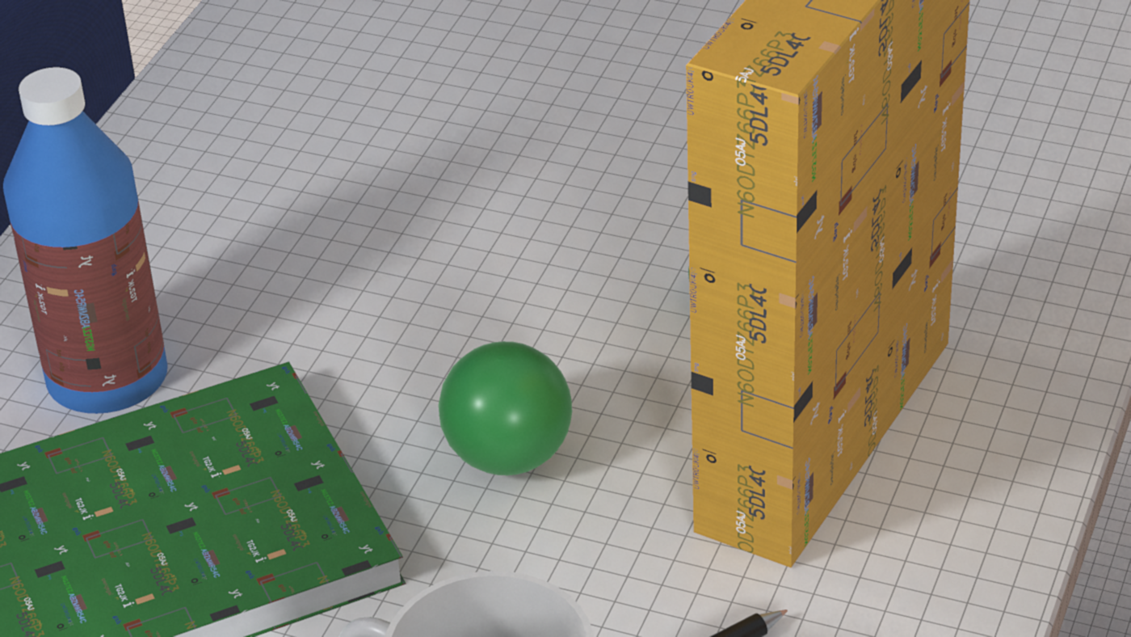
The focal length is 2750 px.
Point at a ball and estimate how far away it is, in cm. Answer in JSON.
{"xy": [505, 408], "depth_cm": 133.6}
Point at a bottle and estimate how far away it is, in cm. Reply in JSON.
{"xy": [82, 253], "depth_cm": 136.2}
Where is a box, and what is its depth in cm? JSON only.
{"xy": [815, 249], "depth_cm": 121.8}
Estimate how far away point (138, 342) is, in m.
1.414
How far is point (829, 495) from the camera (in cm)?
134.1
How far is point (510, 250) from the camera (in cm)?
152.0
